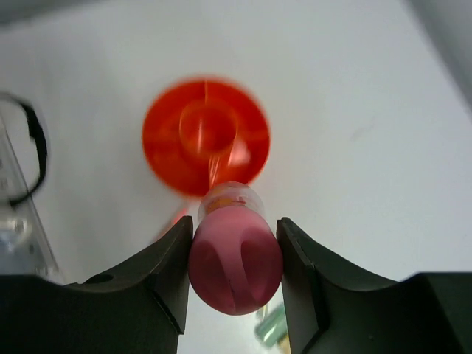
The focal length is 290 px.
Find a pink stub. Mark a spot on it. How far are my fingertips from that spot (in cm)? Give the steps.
Where the fingertips would meet: pixel (235, 222), depth ≈ 14.9 cm
Pink stub: pixel (234, 258), depth ≈ 11.3 cm
Forward = object depth − fingertip depth = 11.3 − 14.9 = -3.6 cm
Right of the fingertips ≈ 0.0 cm
Down from the fingertips ≈ 0.9 cm
Straight-line distance = √(forward² + right² + down²) = √((-3.6)² + 0.0² + 0.9²) = 3.7 cm
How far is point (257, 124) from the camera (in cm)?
35.5
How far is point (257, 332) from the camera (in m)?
0.384
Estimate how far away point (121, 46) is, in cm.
43.4
